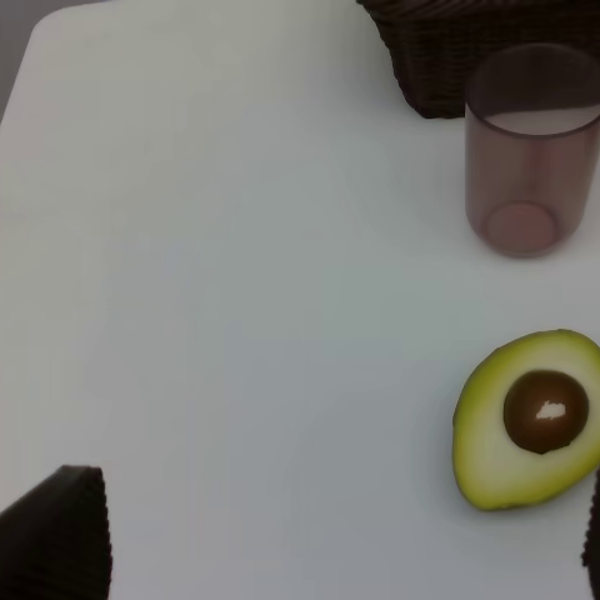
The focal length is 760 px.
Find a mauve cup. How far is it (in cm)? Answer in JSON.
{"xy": [538, 150], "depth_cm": 31.7}
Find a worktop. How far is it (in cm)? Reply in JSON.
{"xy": [198, 250], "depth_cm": 41.1}
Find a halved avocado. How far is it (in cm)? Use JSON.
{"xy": [538, 420], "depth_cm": 28.9}
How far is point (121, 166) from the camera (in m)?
0.453
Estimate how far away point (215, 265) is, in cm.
40.4
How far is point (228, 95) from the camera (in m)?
0.480
